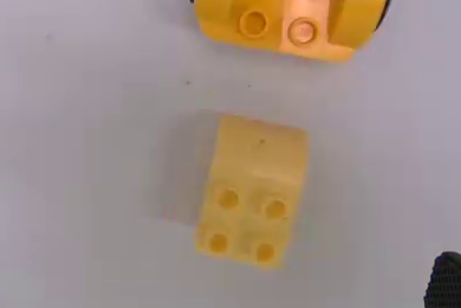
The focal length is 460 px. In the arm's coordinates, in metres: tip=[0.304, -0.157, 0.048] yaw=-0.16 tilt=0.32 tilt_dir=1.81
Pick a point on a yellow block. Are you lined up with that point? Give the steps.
Yellow block: at (254, 191)
Going straight down, the gripper lands at: (230, 191)
Gap right in the image ≈ 0.007 m
Gap up in the image ≈ 0.000 m
Image right, in the arm's axes = (cos(yaw), sin(yaw)) = (cos(-0.16), sin(-0.16)) = (0.987, -0.159)
Image up, in the arm's axes = (-sin(yaw), cos(yaw)) = (0.159, 0.987)
Move = gap right × image right + gap up × image up = 0.007 × (0.987, -0.159) + 0.000 × (0.159, 0.987) = (0.007, -0.001) m
Goal = tip + move = (0.304, -0.157) + (0.007, -0.001) = (0.311, -0.158) m
Length of the move = √(0.007² + (-0.001)²) = 0.007 m
Lined up (within 0.02 m)? 0.007 < 0.02, so yes
